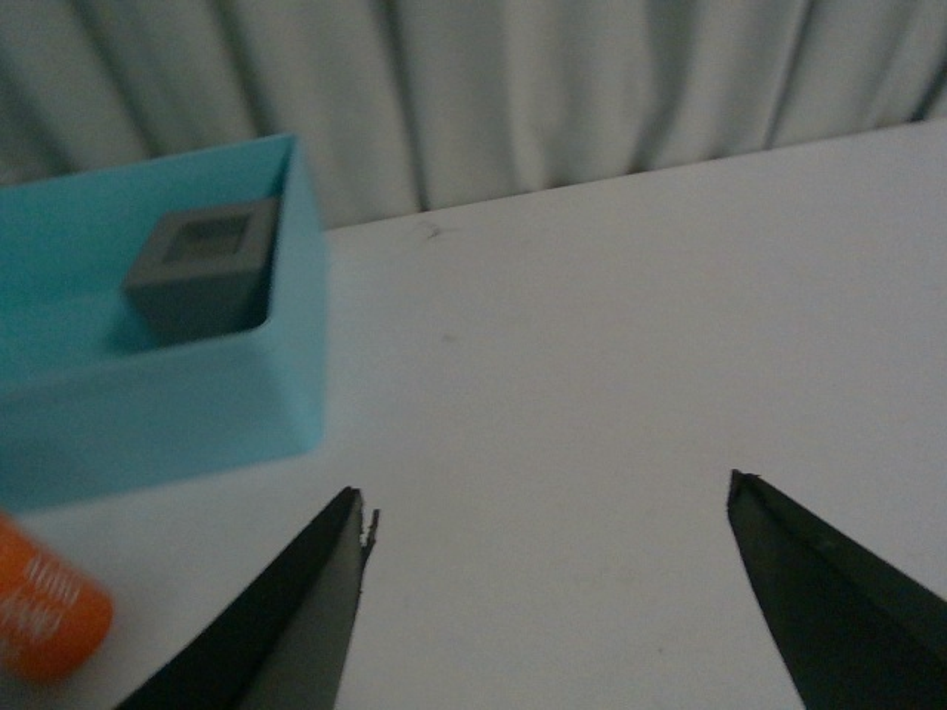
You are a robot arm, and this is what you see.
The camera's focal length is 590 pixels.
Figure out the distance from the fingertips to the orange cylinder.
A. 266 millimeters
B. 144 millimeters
A. 266 millimeters
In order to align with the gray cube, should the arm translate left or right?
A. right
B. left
B. left
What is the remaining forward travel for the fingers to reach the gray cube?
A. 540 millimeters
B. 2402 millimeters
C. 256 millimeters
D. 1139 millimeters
C. 256 millimeters
